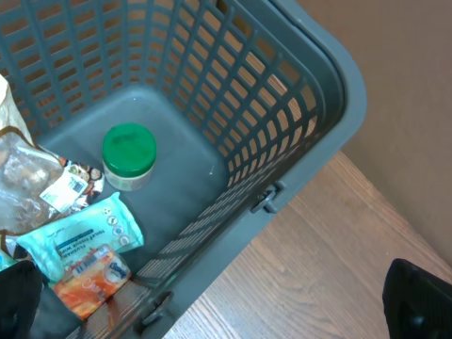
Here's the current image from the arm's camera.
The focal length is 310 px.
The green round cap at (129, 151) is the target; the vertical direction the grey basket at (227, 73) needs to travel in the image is down.
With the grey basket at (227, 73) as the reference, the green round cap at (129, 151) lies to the left in the picture.
